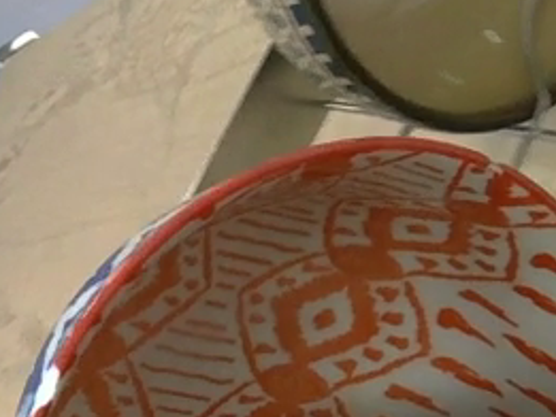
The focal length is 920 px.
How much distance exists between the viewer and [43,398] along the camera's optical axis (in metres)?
0.121

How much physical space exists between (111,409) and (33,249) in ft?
1.125

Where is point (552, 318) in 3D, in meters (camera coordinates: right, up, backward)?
(0.049, -0.021, -0.181)

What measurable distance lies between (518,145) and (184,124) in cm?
18.0

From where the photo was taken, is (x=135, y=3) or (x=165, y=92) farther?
(x=135, y=3)

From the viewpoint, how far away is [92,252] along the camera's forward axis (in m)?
0.436

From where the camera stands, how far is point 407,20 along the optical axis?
0.229 metres

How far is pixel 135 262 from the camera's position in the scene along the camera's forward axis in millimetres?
138

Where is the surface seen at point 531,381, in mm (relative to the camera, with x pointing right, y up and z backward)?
(46, -33, -183)

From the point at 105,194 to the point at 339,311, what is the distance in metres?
0.295

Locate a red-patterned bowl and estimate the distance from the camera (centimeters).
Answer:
[365,396], 17.9 centimeters

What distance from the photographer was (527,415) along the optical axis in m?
0.183

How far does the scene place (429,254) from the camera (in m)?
0.178

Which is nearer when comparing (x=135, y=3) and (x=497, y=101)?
(x=497, y=101)

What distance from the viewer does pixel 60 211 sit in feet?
1.576

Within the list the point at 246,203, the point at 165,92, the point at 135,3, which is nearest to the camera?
the point at 246,203

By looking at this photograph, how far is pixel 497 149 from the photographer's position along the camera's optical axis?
11.84 inches

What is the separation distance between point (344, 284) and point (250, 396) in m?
0.027
